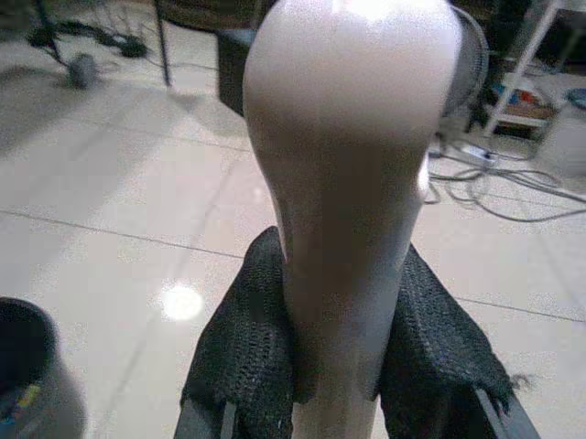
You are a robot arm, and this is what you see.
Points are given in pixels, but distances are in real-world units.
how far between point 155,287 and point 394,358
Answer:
Close to 87.2 centimeters.
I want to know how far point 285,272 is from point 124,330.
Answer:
Close to 82.9 centimeters.
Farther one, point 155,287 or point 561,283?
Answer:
Point 561,283 sits farther back.
